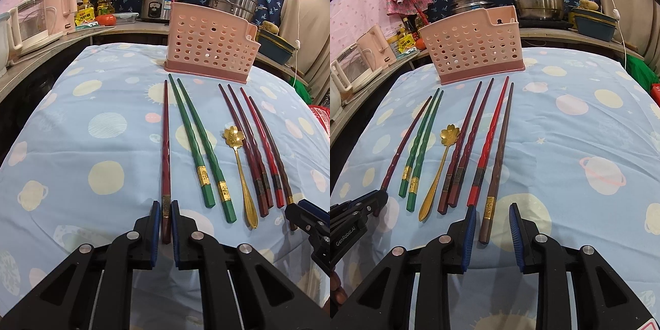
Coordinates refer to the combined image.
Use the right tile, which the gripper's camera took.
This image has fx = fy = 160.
When you look at this picture and think about how far things are from the camera, which would you say is nearer, the pink perforated utensil basket at <474, 47> or the bright red chopstick at <489, 145>?
(1) the bright red chopstick
(2) the pink perforated utensil basket
Answer:
1
So how far away from us is the gold flower spoon at <439, 172> in this picture?
(1) 16.5 centimetres
(2) 10.4 centimetres
Answer:
1
Compare the depth of the spot at pixel <564, 97> and the tablecloth at <593, 142>; which is closer to the camera?
(1) the spot at pixel <564, 97>
(2) the tablecloth at <593, 142>
Answer:
2
How far away does the spot at pixel <397, 71> sit from the point where this was shot?
(1) 46.8 centimetres
(2) 75.2 centimetres
(3) 29.1 centimetres
(4) 120.9 centimetres
Answer:
1
Depth estimate for the spot at pixel <498, 177>, please.
(1) 14.6 centimetres
(2) 34.4 centimetres
(3) 9.5 centimetres
(4) 22.4 centimetres
Answer:
1
Which of the spot at pixel <576, 188> and the spot at pixel <494, 52> is at the front, depth-wise?
(1) the spot at pixel <576, 188>
(2) the spot at pixel <494, 52>
Answer:
1
the spot at pixel <581, 264> further than 10 centimetres from cam
(1) No
(2) Yes
Answer:
1
How much distance separates the camera from the spot at pixel <394, 158>?
(1) 170.2 centimetres
(2) 82.8 centimetres
(3) 40.3 centimetres
(4) 19.6 centimetres
Answer:
4
